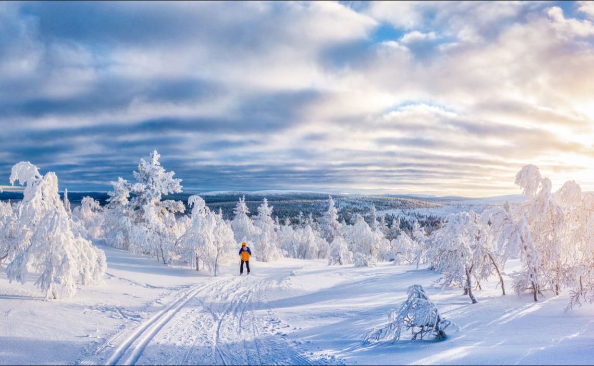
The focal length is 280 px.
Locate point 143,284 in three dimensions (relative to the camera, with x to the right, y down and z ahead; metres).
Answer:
(-7.95, 5.26, 14.59)

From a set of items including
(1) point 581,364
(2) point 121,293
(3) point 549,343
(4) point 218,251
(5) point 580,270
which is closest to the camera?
(1) point 581,364

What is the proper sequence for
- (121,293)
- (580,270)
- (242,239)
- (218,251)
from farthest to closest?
(242,239)
(218,251)
(121,293)
(580,270)

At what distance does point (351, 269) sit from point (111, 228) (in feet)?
80.0

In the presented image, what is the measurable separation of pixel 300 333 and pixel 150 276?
13182 mm

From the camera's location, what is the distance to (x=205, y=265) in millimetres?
21531

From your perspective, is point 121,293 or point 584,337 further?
point 121,293

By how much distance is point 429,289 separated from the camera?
13.3 m

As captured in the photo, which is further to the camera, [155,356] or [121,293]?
[121,293]

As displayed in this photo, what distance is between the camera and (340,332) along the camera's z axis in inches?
316

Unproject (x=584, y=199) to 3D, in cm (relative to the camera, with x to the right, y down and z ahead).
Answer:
(1040, 59, 1021)

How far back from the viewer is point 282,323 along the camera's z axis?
8867 millimetres

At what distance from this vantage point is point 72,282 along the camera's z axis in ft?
31.3

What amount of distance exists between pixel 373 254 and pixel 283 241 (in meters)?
20.8

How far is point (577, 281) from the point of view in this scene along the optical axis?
9375 millimetres

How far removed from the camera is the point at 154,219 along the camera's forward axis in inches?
906

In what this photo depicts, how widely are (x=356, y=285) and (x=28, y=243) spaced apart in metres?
14.6

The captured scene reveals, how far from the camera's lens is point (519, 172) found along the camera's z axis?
1087 centimetres

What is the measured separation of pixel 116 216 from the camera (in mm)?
27641

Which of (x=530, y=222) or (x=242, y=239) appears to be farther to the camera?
(x=242, y=239)

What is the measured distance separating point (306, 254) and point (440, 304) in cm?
4138

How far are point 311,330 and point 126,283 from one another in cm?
1070

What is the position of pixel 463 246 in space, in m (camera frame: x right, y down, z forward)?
(6.08, 2.32, 10.28)
